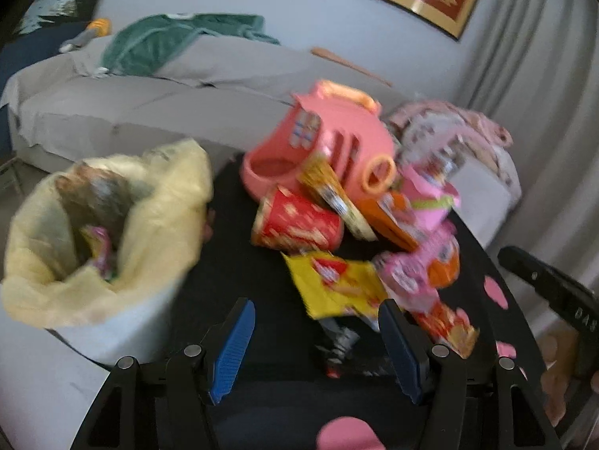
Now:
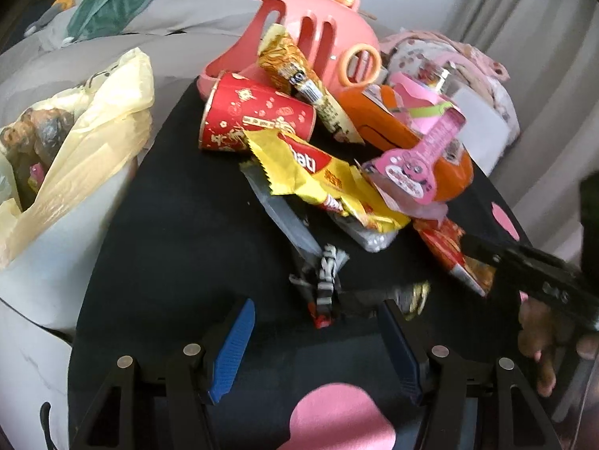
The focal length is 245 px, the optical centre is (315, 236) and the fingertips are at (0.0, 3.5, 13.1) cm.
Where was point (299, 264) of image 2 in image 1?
[322, 338]
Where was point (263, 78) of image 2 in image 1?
[302, 188]
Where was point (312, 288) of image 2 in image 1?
[328, 352]
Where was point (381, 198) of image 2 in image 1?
[386, 292]
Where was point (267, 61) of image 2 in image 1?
[307, 179]
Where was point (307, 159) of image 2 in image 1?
[334, 273]
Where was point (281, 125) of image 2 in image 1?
[316, 236]
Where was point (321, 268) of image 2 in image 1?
[335, 340]
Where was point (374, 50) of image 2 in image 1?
[390, 158]
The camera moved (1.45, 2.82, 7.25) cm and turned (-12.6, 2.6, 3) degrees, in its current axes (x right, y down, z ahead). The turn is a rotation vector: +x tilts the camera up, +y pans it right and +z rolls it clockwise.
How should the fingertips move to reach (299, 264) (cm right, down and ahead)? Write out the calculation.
Match in image 1: (322, 338)
Lens distortion: too large to triangulate
Depth ≈ 13.8 cm
Right of the camera = (x − centre x) × depth ÷ focal length = (299 − 315) × 13.8 ÷ 245 = -0.9 cm
Down from the camera = (y − centre y) × depth ÷ focal length = (264 − 236) × 13.8 ÷ 245 = 1.6 cm
From the fingertips = (right, down, depth) − fingertips = (-0.9, 1.6, 13.8) − (0.0, 3.5, 13.1) = (-0.9, -1.9, 0.7) cm
Is that point where the fingertips would close? maybe
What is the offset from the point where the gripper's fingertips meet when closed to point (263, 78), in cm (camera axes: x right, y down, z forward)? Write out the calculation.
Match in image 1: (302, 188)
Lens distortion: too large to triangulate
Depth ≈ 17.0 cm
Right of the camera ≈ -4.4 cm
Down from the camera ≈ -13.2 cm
From the fingertips = (right, down, depth) − fingertips = (-4.4, -13.2, 17.0) − (0.0, 3.5, 13.1) = (-4.4, -16.7, 3.9) cm
Is that point where the fingertips would close? no
